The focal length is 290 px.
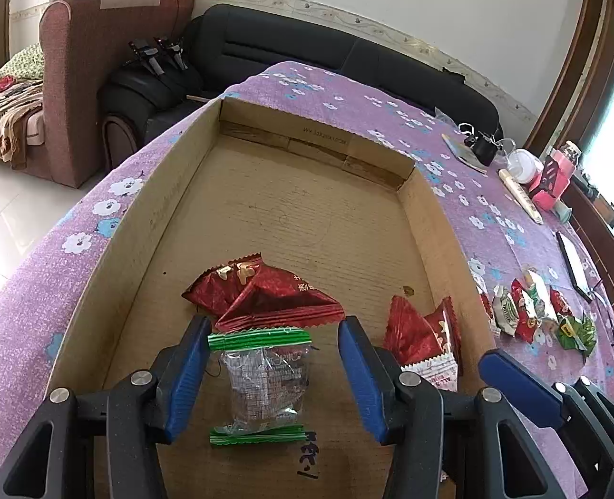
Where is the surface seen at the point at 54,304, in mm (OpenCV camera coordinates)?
(-125, 29, 104)

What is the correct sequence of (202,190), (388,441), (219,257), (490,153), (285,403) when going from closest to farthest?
(388,441), (285,403), (219,257), (202,190), (490,153)

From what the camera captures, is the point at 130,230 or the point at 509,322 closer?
the point at 130,230

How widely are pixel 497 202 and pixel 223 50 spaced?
1.45 metres

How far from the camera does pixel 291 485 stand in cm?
9.5

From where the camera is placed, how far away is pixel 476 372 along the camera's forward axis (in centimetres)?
14.7

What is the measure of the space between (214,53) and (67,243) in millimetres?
1520

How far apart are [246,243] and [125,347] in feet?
0.31

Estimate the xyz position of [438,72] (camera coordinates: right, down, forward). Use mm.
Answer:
(784, -991, 1323)

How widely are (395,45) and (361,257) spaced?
1.71 metres

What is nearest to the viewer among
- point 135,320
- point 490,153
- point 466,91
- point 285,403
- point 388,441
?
point 388,441

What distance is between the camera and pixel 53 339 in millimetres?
93

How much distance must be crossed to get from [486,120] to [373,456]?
6.067 ft

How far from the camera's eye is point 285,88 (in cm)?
42.5

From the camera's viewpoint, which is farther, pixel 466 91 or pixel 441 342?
pixel 466 91

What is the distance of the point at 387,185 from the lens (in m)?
0.29

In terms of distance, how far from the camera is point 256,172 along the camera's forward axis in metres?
0.23

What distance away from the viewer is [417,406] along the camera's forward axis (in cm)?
6.7

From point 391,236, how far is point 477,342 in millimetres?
114

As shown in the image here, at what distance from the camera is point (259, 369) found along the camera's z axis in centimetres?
9.7

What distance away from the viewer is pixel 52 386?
5.9 centimetres

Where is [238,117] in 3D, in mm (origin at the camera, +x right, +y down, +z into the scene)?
(-60, -121, 242)

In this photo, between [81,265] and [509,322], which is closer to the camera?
[81,265]
